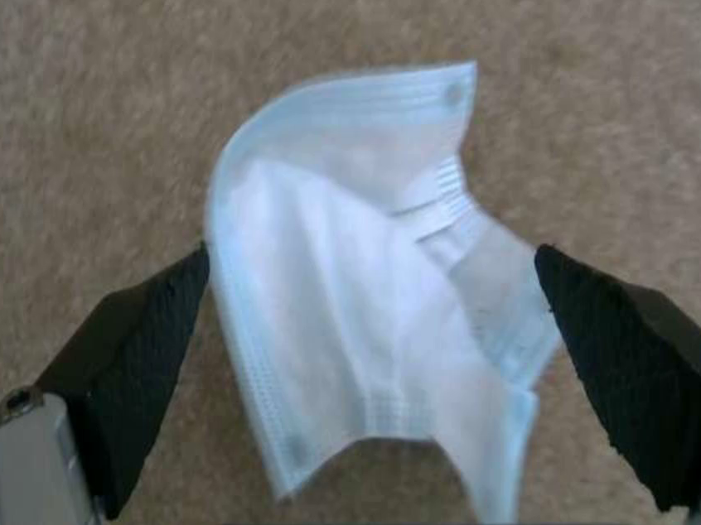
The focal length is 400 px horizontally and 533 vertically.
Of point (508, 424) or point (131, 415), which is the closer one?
point (131, 415)

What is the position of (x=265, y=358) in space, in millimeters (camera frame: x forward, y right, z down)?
(147, -31, 26)

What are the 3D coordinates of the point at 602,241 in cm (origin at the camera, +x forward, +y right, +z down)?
(16.4, 10.3, -0.6)

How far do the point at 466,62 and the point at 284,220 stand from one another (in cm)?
8.9

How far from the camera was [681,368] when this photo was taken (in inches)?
3.00

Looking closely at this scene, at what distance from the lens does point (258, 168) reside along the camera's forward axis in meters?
0.15

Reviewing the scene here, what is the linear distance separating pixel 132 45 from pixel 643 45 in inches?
8.38

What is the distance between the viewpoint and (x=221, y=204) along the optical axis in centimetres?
14.9

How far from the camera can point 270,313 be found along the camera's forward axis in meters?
0.15

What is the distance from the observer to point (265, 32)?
16.1 centimetres

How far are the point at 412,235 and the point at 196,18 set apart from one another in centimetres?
10.8

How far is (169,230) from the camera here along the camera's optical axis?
15.1 centimetres

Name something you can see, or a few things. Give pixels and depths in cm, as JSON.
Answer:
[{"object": "crumpled face mask", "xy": [374, 296], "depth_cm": 14.7}]

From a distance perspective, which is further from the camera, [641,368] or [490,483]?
[490,483]

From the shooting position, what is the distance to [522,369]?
15.1 centimetres

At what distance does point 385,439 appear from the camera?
0.15m

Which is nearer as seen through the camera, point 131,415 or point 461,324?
point 131,415

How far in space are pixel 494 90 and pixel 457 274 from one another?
2.39 inches
